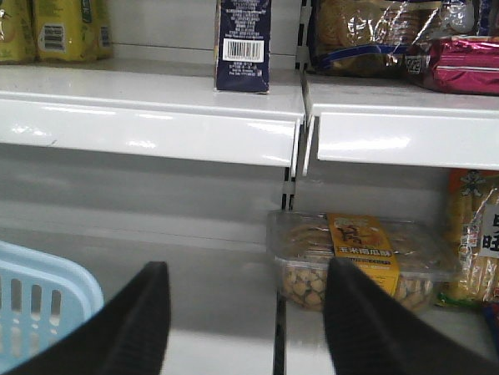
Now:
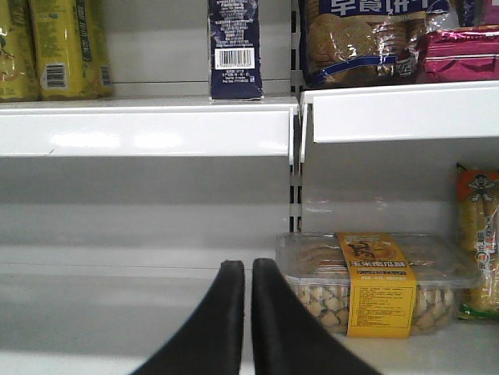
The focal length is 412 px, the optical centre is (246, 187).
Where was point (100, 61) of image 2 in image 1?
[100, 20]
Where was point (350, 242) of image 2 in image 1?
[340, 226]
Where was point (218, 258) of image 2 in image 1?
[209, 228]
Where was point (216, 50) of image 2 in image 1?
[225, 40]
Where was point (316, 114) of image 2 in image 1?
[322, 130]
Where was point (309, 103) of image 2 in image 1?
[316, 116]
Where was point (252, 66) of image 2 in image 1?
[260, 60]
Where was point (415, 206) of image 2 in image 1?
[407, 193]
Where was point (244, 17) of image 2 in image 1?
[257, 7]
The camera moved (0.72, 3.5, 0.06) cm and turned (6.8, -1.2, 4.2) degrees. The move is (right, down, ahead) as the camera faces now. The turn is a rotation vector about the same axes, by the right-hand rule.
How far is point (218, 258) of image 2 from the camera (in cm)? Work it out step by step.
Same point in image 1: (209, 228)
Lens distortion: small
Without the rotation = (209, 228) rotated by (-6.8, 1.2, -4.2) degrees = (222, 280)
Shift in y = 280 - 258 = 22 px
Pixels from centre = 280 - 187 = 93 px
Depth = (focal length * move down - pixels from centre * move ahead) / shift = (412 * 3.5 - 93 * 0.06) / 22 = (1442 - 5.58) / 22 = 1436.42 / 22 = 65.3 cm
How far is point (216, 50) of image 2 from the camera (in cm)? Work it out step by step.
Same point in image 1: (225, 40)
Lens distortion: small
Without the rotation = (225, 40) rotated by (-6.8, 1.2, -4.2) degrees = (226, 95)
Shift in y = 95 - 50 = 45 px
Pixels from centre = 95 - 187 = -92 px
Depth = (focal length * move down - pixels from centre * move ahead) / shift = (412 * 3.5 - (-92) * 0.06) / 45 = (1442 - (-5.52)) / 45 = 1447.52 / 45 = 32.2 cm
